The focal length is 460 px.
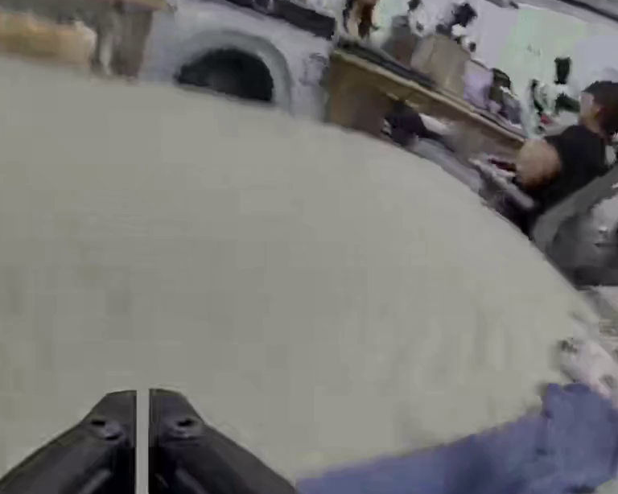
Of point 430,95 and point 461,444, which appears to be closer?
point 461,444

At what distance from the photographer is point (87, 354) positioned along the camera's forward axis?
270 millimetres

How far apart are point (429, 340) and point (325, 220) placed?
221mm

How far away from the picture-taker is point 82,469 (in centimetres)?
7.3

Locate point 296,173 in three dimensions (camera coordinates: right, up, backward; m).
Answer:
(-0.018, 0.119, -0.749)

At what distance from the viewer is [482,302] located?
67.4 cm

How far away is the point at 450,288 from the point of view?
0.657 metres

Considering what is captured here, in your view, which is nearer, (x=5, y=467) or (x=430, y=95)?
(x=5, y=467)

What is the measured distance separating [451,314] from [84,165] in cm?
48.9

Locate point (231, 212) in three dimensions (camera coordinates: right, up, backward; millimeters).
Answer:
(-89, 39, -527)

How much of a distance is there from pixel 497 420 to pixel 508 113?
2.224 m

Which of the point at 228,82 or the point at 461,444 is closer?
the point at 461,444

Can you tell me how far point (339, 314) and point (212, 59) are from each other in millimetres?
1046

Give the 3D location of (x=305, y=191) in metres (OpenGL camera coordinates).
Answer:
(-0.004, 0.082, -0.694)

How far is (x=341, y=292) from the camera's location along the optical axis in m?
0.501

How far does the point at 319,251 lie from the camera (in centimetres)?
55.5

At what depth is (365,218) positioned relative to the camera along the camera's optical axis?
718 mm

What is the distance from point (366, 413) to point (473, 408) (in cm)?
15.2

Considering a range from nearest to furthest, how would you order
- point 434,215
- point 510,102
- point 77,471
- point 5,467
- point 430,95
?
point 77,471, point 5,467, point 434,215, point 430,95, point 510,102

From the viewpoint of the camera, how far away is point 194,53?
1214 mm

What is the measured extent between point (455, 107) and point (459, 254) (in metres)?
1.136

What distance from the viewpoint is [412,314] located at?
54.0 cm

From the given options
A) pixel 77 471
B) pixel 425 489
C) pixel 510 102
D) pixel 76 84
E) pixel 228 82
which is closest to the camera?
pixel 77 471
